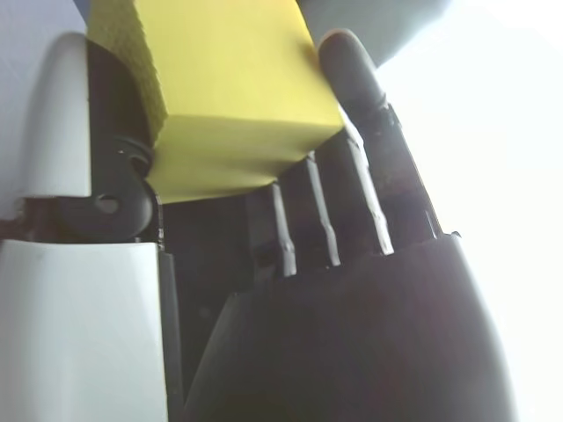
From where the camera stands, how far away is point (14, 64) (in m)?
0.224

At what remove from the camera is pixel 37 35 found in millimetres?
211

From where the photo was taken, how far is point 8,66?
22.2cm
